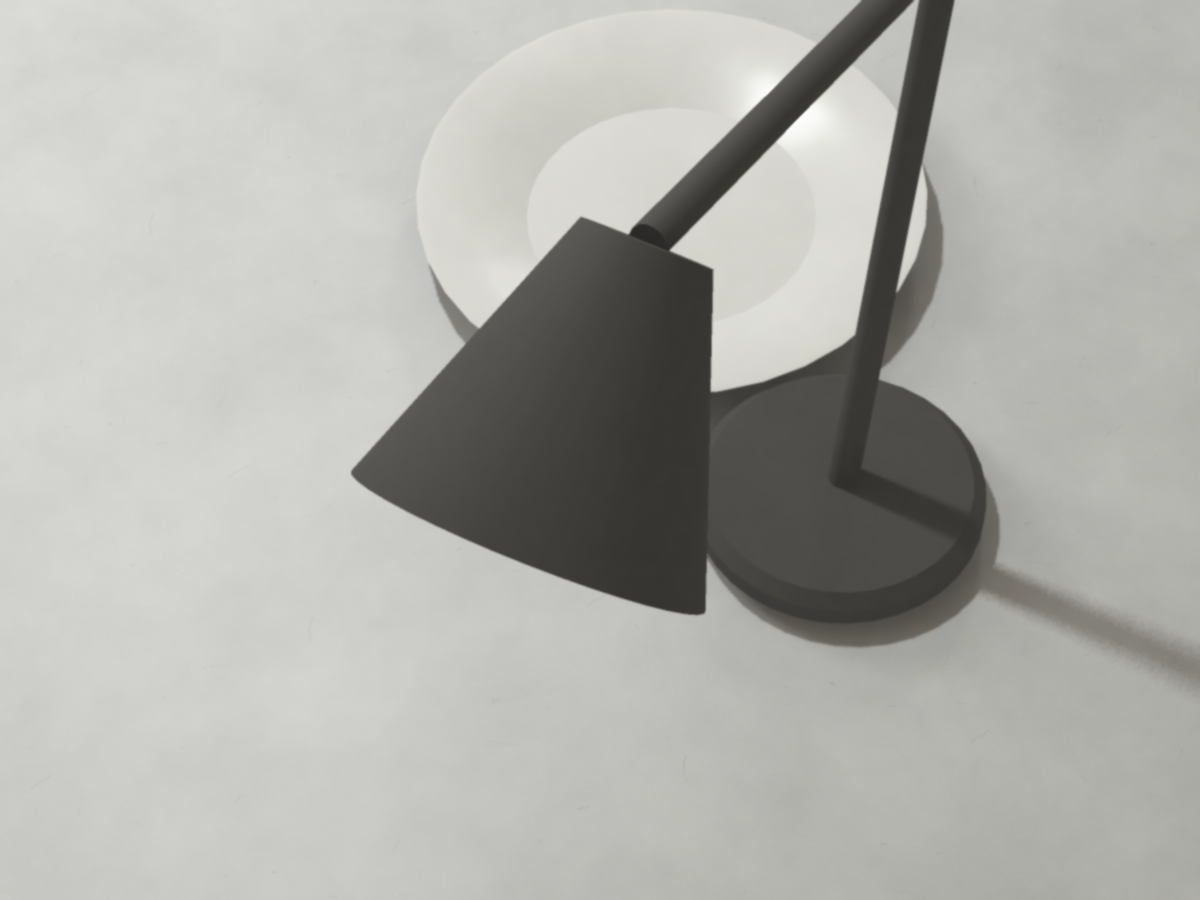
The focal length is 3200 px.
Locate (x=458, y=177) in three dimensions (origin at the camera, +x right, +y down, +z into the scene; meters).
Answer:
(-0.058, -0.111, 1.302)

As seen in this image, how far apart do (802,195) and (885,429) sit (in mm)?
134

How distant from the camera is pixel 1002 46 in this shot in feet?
4.457

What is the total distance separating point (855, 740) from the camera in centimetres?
115.4

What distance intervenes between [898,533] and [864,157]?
19.2 cm

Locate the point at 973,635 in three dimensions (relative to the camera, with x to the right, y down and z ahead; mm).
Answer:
(138, 68, 1180)

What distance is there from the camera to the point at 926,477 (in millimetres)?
1201

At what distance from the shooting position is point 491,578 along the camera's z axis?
3.936 feet

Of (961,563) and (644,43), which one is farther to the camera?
(644,43)

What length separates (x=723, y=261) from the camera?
4.216 feet

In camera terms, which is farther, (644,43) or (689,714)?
(644,43)

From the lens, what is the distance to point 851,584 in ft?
3.848

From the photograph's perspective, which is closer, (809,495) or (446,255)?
(809,495)

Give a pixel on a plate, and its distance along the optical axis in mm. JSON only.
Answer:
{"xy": [632, 141], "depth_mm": 1325}

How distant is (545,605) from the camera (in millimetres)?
1192

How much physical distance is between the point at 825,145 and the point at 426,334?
0.185 metres

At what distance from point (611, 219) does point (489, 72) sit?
0.286 feet

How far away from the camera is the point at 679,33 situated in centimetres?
134.6
